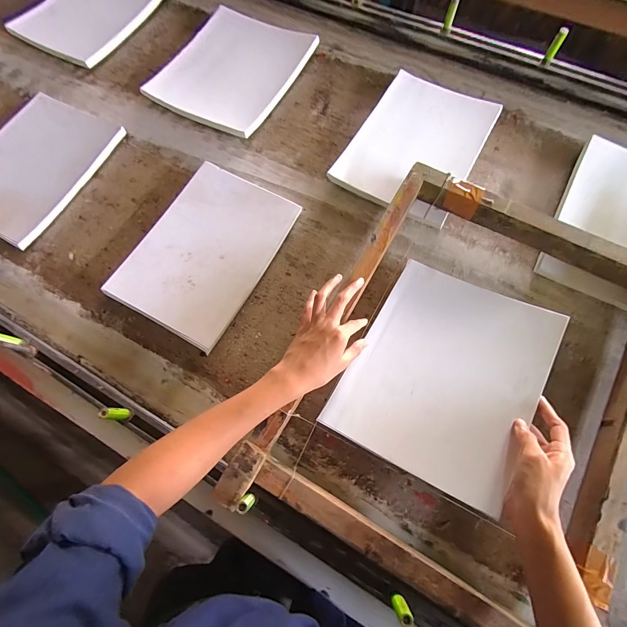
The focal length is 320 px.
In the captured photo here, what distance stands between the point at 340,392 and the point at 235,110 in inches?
20.97

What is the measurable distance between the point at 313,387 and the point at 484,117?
56.2 centimetres

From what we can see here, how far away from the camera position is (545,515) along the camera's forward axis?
0.301 meters

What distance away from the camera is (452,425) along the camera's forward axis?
0.394 meters

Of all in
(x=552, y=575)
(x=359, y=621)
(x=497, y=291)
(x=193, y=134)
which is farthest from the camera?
(x=193, y=134)

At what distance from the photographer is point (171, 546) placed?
28.64 inches

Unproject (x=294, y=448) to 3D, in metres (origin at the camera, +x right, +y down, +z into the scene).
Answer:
(-0.025, 0.180, 0.408)

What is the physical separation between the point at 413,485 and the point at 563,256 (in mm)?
390

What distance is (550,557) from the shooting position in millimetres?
284

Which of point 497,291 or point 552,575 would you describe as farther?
point 497,291

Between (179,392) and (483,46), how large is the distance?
0.808m

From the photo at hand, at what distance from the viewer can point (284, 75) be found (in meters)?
0.634

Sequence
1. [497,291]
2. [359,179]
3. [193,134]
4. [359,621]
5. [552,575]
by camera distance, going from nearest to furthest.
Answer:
[552,575] < [359,621] < [497,291] < [359,179] < [193,134]

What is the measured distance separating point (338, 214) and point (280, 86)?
303 mm

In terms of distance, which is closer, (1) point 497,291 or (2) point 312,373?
(2) point 312,373

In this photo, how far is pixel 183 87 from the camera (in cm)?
60.7

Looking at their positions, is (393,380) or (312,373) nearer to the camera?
(312,373)

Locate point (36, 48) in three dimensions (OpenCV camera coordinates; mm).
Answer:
(-585, -557, 691)

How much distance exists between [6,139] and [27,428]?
31.36 inches

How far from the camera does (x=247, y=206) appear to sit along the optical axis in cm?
51.8

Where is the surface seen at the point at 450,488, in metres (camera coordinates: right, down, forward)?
(0.161, 0.207, 0.362)

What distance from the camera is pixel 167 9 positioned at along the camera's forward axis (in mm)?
745

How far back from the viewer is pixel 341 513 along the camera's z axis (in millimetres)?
339
